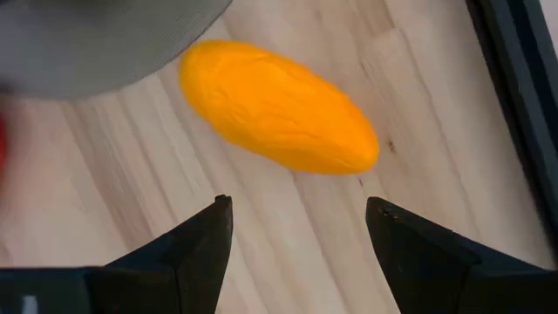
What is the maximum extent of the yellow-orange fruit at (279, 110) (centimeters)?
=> around 10.8 cm
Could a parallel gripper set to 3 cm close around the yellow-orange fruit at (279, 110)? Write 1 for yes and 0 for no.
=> 0
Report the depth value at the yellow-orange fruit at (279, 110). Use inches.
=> around 5.3 in
